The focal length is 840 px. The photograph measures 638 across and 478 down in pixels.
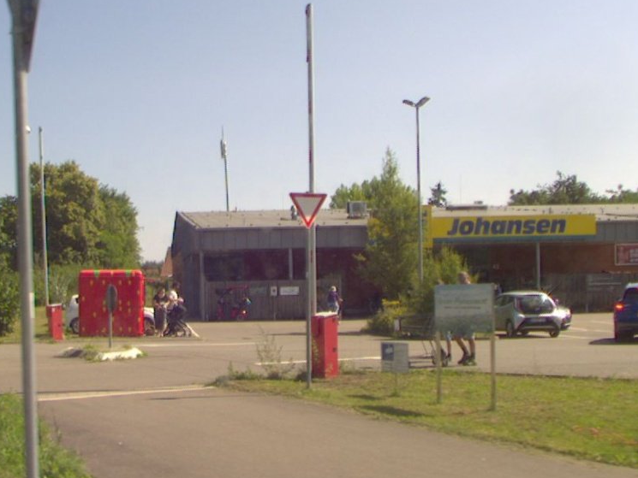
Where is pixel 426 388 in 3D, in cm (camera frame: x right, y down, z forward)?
(160, 219, 1302)

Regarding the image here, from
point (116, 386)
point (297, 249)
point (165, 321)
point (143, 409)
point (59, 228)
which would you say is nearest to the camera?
point (143, 409)

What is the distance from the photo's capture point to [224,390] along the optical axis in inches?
506

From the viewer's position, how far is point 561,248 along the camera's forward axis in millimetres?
51709

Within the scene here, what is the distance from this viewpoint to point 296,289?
42.5 meters

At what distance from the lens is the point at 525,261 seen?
51.2 meters

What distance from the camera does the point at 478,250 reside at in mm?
52955

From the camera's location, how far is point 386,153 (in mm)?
34055

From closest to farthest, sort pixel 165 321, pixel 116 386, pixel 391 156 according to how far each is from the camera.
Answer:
1. pixel 116 386
2. pixel 165 321
3. pixel 391 156

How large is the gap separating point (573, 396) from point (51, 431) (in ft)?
23.1

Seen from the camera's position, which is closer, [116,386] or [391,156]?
[116,386]

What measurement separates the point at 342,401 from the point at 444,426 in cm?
229

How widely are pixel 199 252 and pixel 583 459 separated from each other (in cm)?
3908

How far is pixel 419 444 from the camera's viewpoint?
8.60m

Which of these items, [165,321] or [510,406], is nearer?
[510,406]

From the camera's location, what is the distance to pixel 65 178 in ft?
226

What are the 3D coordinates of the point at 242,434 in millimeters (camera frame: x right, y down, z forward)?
(-818, 2018, 8895)

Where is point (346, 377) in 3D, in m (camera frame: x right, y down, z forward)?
(0.43, 2.24, 14.22)

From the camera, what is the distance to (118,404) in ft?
36.5

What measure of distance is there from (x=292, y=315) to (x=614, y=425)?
32.8 m

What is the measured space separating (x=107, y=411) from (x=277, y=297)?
32.0 metres

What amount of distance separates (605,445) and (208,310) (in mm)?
33798

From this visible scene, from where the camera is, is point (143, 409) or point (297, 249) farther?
point (297, 249)
